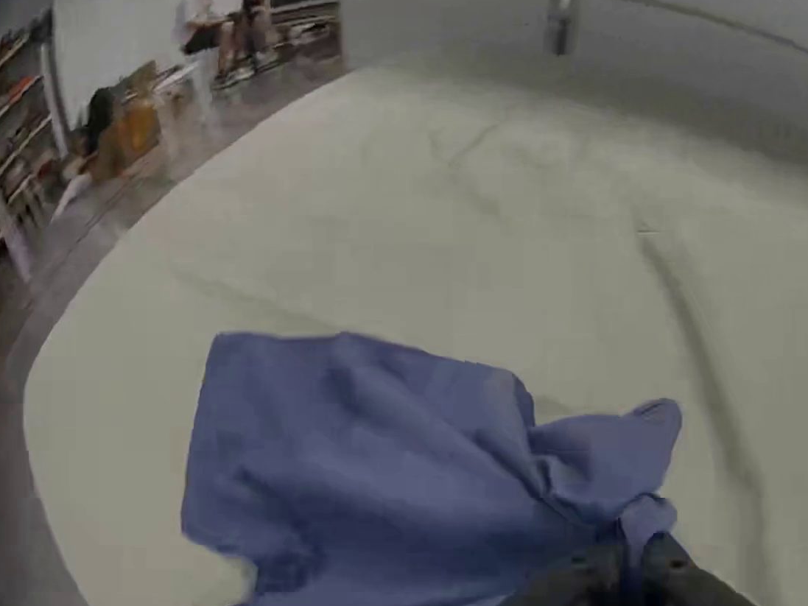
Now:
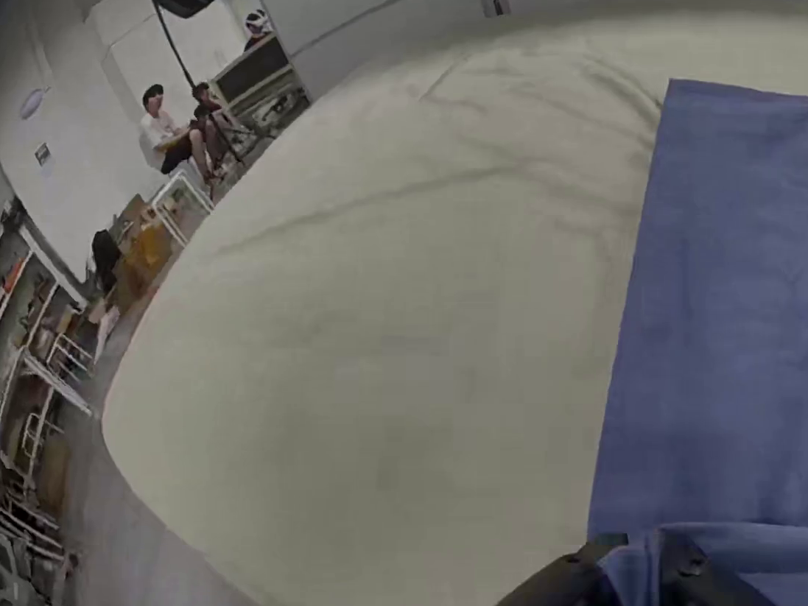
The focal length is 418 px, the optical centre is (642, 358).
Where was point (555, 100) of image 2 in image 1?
[598, 273]
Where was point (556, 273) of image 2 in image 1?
hidden
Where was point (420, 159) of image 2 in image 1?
[419, 294]
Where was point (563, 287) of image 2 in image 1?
out of view
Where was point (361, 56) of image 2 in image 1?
[407, 28]
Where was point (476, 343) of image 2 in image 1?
out of view
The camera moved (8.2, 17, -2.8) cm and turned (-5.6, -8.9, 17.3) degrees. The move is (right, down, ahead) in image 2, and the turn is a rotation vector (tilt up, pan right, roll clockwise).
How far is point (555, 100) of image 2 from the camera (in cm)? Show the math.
Match in image 1: (598, 273)
Lens distortion: too large to triangulate
Depth by eye ~ 38.2 cm
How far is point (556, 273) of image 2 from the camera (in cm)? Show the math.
Match in image 1: hidden, so can't triangulate
Depth by eye ~ 25.4 cm
